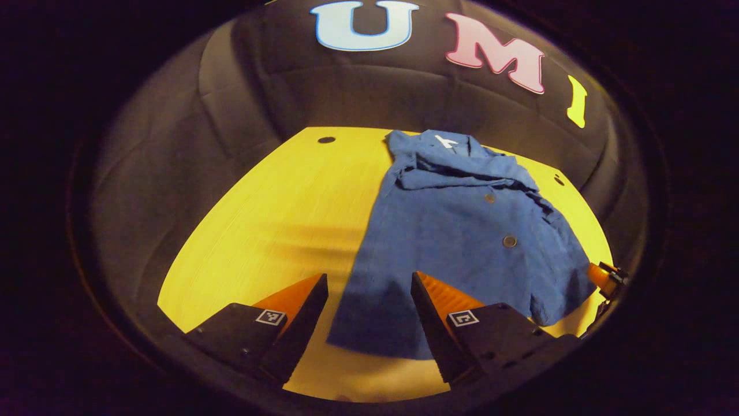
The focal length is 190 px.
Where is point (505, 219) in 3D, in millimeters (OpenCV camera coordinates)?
(225, 10, 247)

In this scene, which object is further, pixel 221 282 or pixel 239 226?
pixel 239 226

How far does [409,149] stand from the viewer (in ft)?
1.32

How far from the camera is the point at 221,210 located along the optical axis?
289mm

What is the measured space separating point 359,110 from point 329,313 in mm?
595

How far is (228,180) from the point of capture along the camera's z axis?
1.879 feet

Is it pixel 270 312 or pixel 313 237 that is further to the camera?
pixel 313 237

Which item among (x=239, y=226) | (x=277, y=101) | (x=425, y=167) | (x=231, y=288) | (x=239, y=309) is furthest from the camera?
(x=277, y=101)

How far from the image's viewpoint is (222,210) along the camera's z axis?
288 millimetres

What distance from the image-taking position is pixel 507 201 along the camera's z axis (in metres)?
0.28

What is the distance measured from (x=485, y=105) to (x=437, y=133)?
0.21m

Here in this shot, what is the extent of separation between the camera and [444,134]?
48.5 centimetres

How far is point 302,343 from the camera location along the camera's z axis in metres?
0.08

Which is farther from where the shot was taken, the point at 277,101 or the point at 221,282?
the point at 277,101

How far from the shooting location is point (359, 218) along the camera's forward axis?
0.28 metres

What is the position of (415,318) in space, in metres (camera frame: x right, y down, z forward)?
(0.048, 0.126, 0.163)

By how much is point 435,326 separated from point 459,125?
62.6 cm

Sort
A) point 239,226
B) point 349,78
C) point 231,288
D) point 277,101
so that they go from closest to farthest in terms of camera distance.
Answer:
point 231,288, point 239,226, point 349,78, point 277,101

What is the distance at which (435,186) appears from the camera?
319 millimetres

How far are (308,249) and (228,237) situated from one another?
15.6 cm

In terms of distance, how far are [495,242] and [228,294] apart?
387mm

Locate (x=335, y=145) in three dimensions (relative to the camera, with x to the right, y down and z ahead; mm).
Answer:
(-94, -208, 462)

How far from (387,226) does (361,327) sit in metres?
0.15
